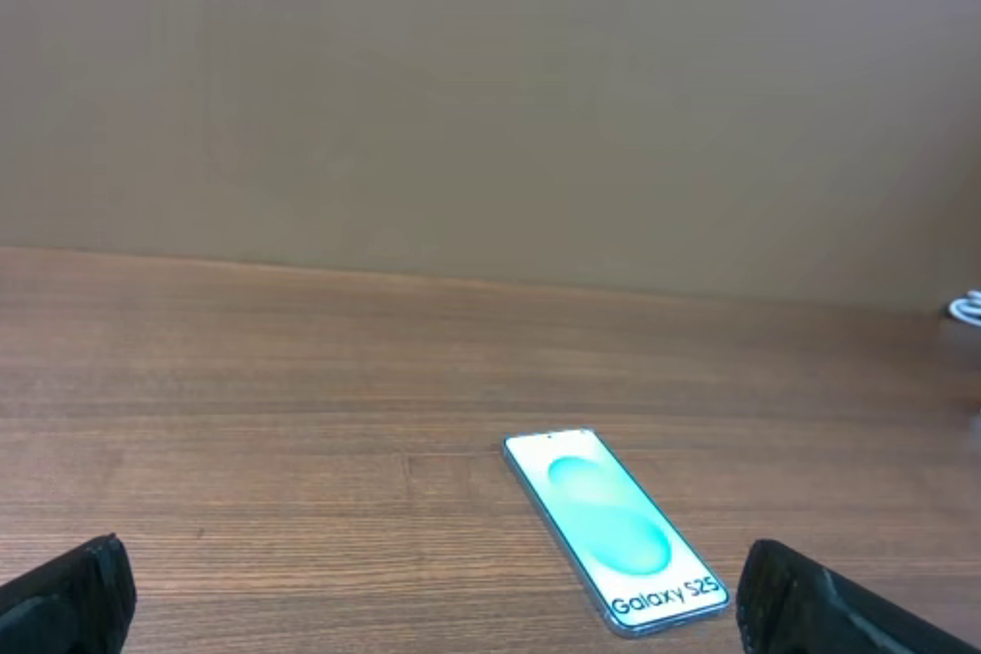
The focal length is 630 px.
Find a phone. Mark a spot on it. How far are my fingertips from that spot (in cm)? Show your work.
Where the fingertips would meet: pixel (439, 570), depth ≈ 9.5 cm
Phone: pixel (657, 589), depth ≈ 31.6 cm
Ahead = object depth - fingertip depth = 31.6 - 9.5 = 22.1 cm
Right of the fingertips ≈ 10.9 cm
Down from the fingertips ≈ 8.8 cm
Total distance = sqrt(ahead^2 + right^2 + down^2) = sqrt(22.1^2 + 10.9^2 + 8.8^2) = 26.2 cm
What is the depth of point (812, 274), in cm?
71.7
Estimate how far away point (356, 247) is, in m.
0.606
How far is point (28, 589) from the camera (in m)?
0.073
